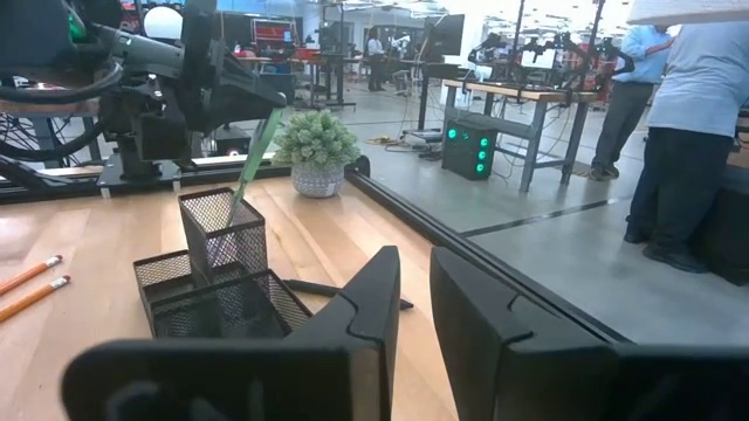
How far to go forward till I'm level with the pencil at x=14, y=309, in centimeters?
It's 20.8 cm.
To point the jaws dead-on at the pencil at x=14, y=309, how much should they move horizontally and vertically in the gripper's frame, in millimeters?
It's 359 mm to the left and 163 mm down.
